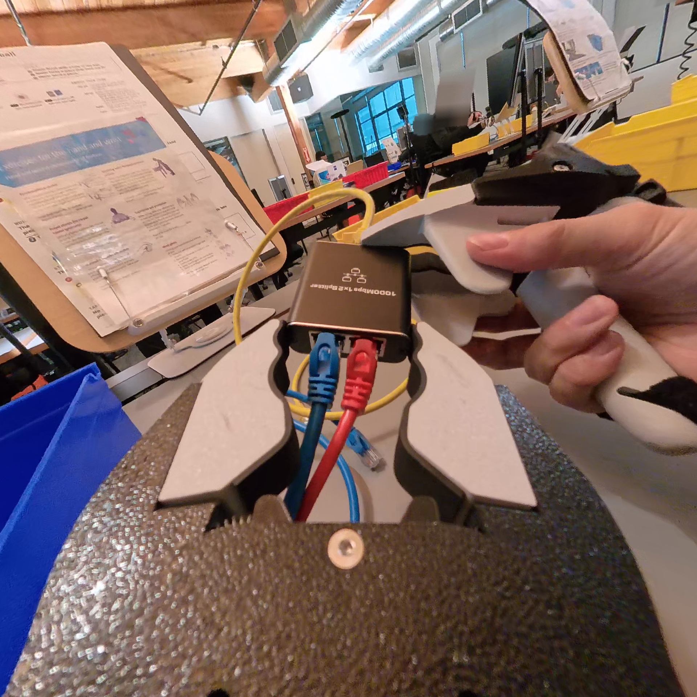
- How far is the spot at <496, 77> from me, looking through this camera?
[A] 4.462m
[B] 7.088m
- [A] 4.462m
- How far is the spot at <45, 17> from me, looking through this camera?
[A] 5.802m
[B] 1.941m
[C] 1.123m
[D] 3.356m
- [D] 3.356m
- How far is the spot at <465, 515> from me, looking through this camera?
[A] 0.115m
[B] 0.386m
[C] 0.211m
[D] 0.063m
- [D] 0.063m
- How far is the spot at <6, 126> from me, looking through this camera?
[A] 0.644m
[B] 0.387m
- [B] 0.387m
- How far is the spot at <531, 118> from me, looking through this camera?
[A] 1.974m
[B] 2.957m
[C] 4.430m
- [B] 2.957m
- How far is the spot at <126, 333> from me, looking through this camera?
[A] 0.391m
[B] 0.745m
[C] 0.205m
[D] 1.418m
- [A] 0.391m
